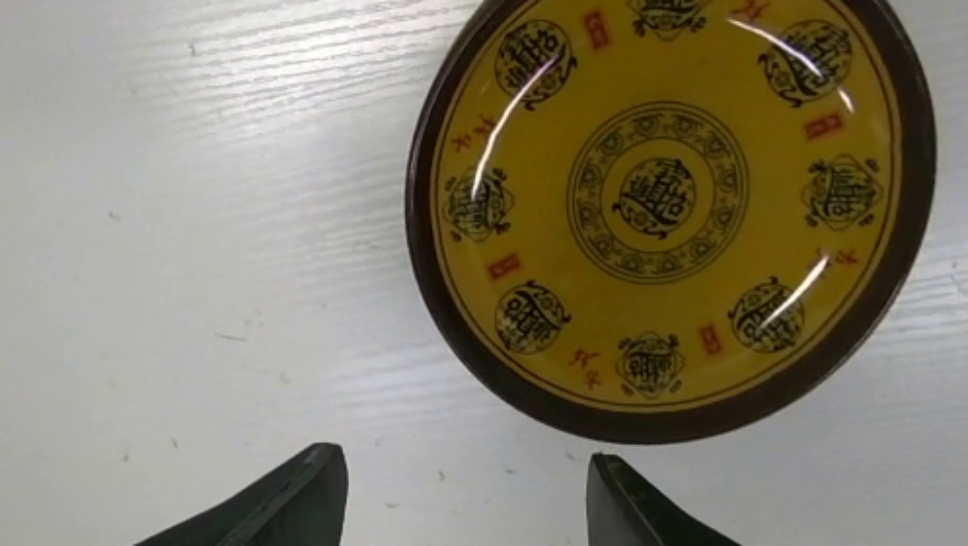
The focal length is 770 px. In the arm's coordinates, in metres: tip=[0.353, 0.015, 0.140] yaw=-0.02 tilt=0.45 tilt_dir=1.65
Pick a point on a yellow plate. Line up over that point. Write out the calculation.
Yellow plate: pixel (674, 162)
Spot straight below the gripper: (488, 301)
Gap right in the picture ≈ 0.054 m
Gap up in the picture ≈ 0.042 m
Picture right, in the arm's axes = (cos(yaw), sin(yaw)) = (cos(-0.02), sin(-0.02)) = (1.000, -0.020)
Picture up, in the arm's axes = (-sin(yaw), cos(yaw)) = (0.020, 1.000)
Move = gap right × picture right + gap up × picture up = 0.054 × (1.000, -0.020) + 0.042 × (0.020, 1.000) = (0.055, 0.041) m
New position = tip + move = (0.353, 0.015) + (0.055, 0.041) = (0.408, 0.056) m
Length of the move = √(0.055² + 0.041²) = 0.069 m
Lined up before the move (within 0.02 m)? 0.069 ≥ 0.02, so no
